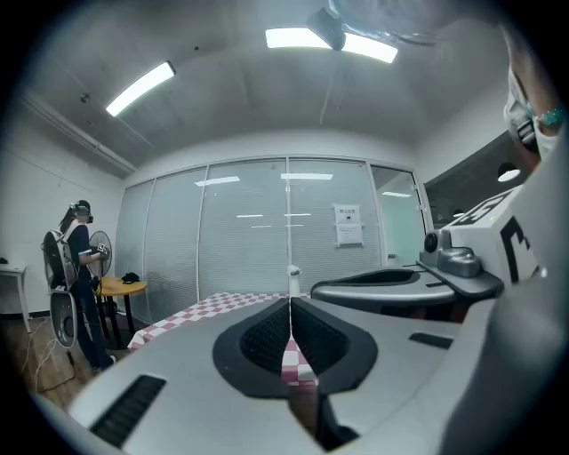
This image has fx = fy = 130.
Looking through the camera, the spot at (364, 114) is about 1.634 m away.
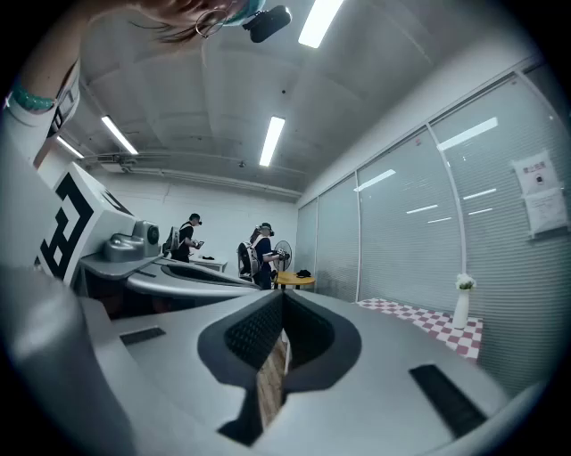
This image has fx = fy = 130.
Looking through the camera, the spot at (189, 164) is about 3.246 m away.
